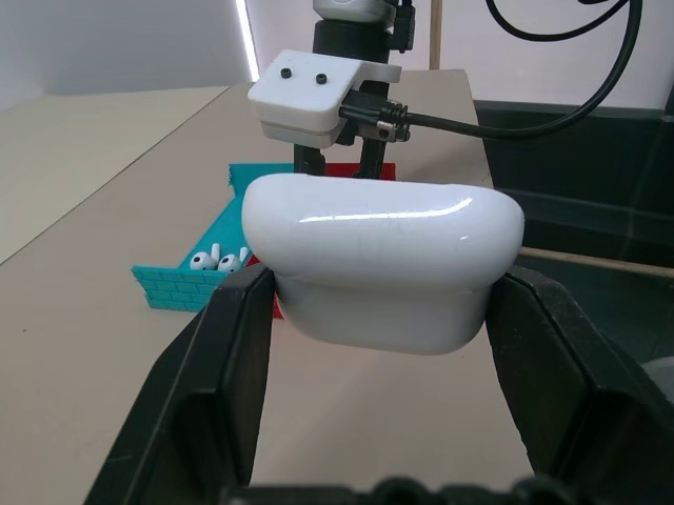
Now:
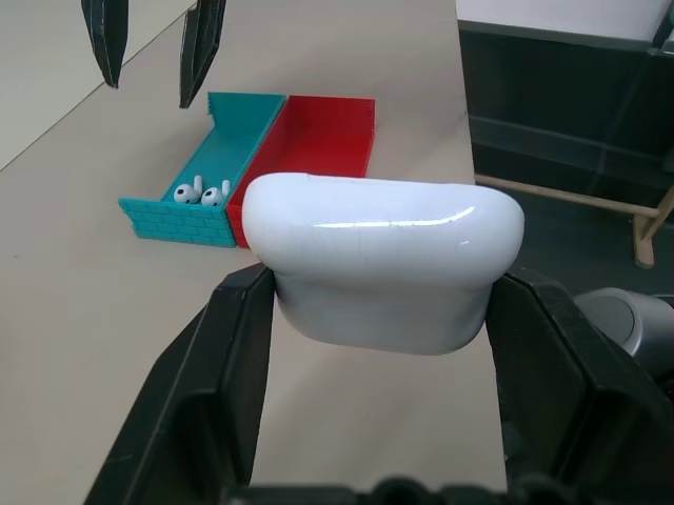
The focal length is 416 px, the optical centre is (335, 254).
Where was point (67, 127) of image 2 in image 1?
[94, 202]
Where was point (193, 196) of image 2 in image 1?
[209, 263]
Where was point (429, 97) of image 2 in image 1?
[449, 162]
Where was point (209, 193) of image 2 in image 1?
[225, 259]
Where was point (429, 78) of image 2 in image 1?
[448, 145]
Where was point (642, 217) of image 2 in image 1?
out of view
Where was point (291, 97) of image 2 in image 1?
hidden
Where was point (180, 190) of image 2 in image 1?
[197, 258]
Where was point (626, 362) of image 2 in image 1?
on the gripper
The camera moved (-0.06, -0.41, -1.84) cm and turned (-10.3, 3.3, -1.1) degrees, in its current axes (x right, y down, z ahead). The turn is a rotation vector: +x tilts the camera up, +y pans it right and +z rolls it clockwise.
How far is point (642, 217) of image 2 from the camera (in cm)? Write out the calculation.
Same point in image 1: out of view, so can't triangulate
Depth by eye ≈ 112.7 cm
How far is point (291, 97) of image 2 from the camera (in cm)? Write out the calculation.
Same point in image 1: hidden, so can't triangulate
Depth by eye ≈ 33.6 cm
